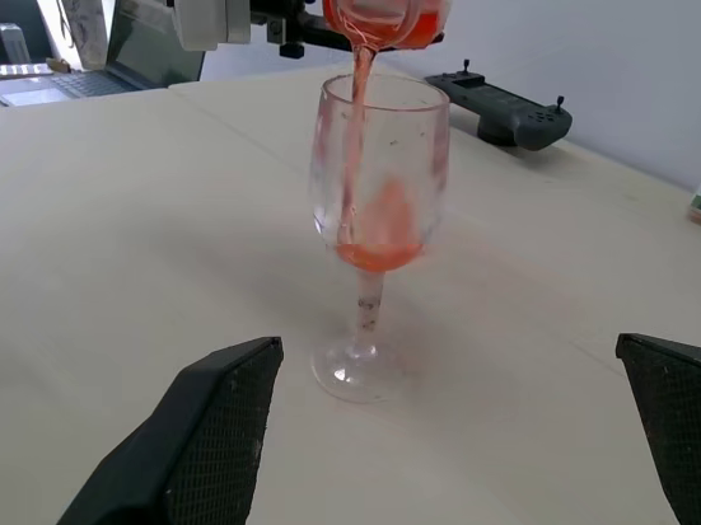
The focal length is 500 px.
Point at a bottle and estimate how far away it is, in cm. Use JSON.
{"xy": [374, 24], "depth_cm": 22.7}
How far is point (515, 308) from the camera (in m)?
0.394
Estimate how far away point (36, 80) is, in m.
1.044
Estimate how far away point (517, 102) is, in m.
0.640
